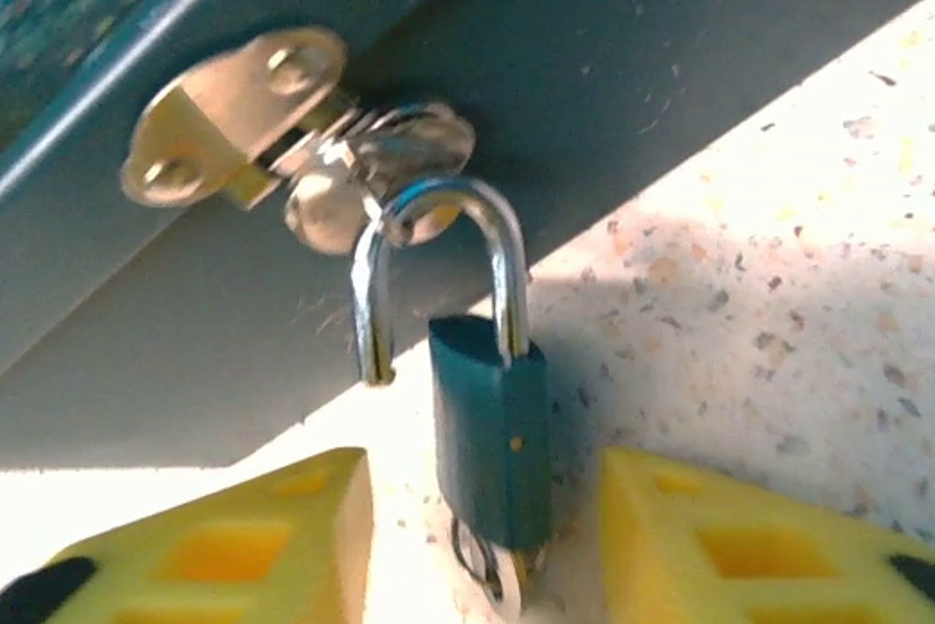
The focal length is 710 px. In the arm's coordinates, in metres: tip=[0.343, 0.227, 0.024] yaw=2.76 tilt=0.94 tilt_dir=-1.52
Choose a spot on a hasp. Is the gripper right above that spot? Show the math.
Hasp: at (229, 116)
Where the gripper would land: (485, 484)
Offset right in the picture ≈ 0.005 m, ignoring height (the point only appears left of the landing spot because of the viewpoint)
Offset up in the picture ≈ 0.029 m
Picture right, in the arm's axes = (cos(yaw), sin(yaw)) = (cos(2.76), sin(2.76)) = (-0.928, 0.372)
Picture up, in the arm's axes = (-sin(yaw), cos(yaw)) = (-0.372, -0.928)
Move = offset right × picture right + offset up × picture up = 0.005 × (-0.928, 0.372) + 0.029 × (-0.372, -0.928) = (-0.015, -0.025) m
Goal = tip + move = (0.343, 0.227) + (-0.015, -0.025) = (0.328, 0.202) m
Distance to move = √((-0.015)² + (-0.025)²) = 0.029 m
Lined up (within 0.02 m)? 0.029 ≥ 0.02, so no
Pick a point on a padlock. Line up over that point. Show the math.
Padlock: at (490, 412)
Where the gripper would land: (485, 484)
Offset right in the picture ≈ 0.008 m
Offset up in the picture ≈ 0.009 m
Picture right, in the arm's axes = (cos(yaw), sin(yaw)) = (cos(2.76), sin(2.76)) = (-0.928, 0.372)
Picture up, in the arm's axes = (-sin(yaw), cos(yaw)) = (-0.372, -0.928)
Move = offset right × picture right + offset up × picture up = 0.008 × (-0.928, 0.372) + 0.009 × (-0.372, -0.928) = (-0.011, -0.005) m
Goal = tip + move = (0.343, 0.227) + (-0.011, -0.005) = (0.332, 0.222) m
Distance to move = √((-0.011)² + (-0.005)²) = 0.012 m
Lined up already (within 0.02 m)? 0.012 < 0.02, so yes
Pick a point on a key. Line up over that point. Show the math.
Key: at (499, 572)
Where the gripper would land: (485, 484)
Offset right in the picture ≈ 0.001 m
Offset up in the picture ≈ -0.010 m
Picture right, in the arm's axes = (cos(yaw), sin(yaw)) = (cos(2.76), sin(2.76)) = (-0.928, 0.372)
Picture up, in the arm's axes = (-sin(yaw), cos(yaw)) = (-0.372, -0.928)
Move = offset right × picture right + offset up × picture up = 0.001 × (-0.928, 0.372) + (-0.010) × (-0.372, -0.928) = (0.003, 0.010) m
Goal = tip + move = (0.343, 0.227) + (0.003, 0.010) = (0.346, 0.237) m
Distance to move = √(0.003² + 0.010²) = 0.010 m
Lined up already (within 0.02 m)? 0.010 < 0.02, so yes
